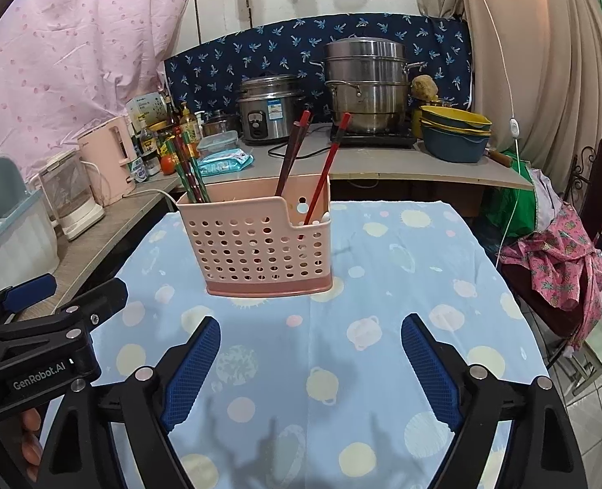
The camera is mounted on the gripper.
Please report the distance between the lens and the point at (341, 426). 8.0in.
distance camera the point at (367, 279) 14.2in.
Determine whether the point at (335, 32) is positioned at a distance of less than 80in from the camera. Yes.
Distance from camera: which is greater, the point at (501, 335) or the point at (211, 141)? The point at (211, 141).
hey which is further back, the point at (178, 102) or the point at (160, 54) The point at (178, 102).
